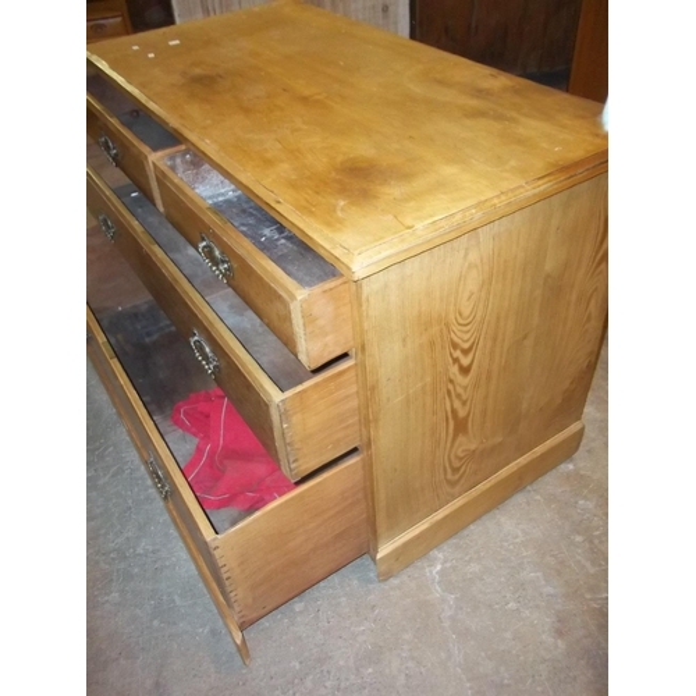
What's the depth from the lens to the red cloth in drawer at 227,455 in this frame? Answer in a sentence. I'd say 199 cm.
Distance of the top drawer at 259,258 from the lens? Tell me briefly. Maybe 158 cm.
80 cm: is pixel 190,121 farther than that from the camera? Yes.
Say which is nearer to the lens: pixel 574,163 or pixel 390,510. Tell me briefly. Pixel 574,163, it seems.
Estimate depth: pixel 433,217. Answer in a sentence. It's roughly 152 cm from the lens.
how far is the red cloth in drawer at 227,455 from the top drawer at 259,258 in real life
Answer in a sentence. The distance is about 55 cm.
